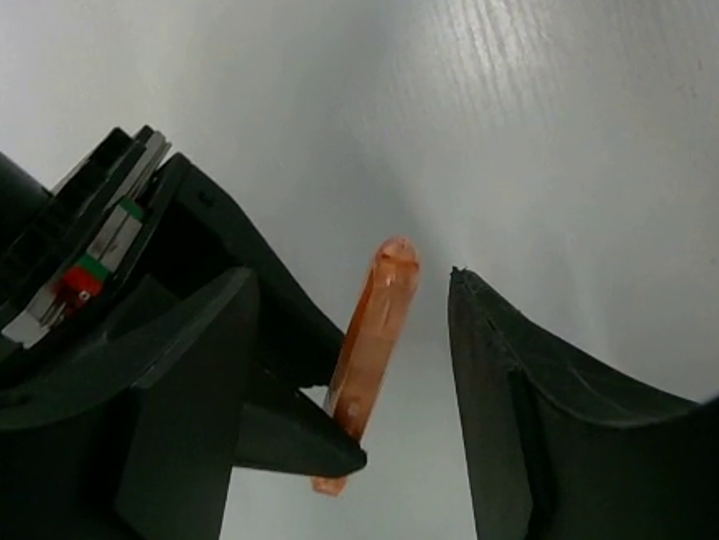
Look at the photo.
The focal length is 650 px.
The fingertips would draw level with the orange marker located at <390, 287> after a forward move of 2.5 centimetres.
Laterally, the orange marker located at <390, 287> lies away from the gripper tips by 1.1 centimetres to the right.
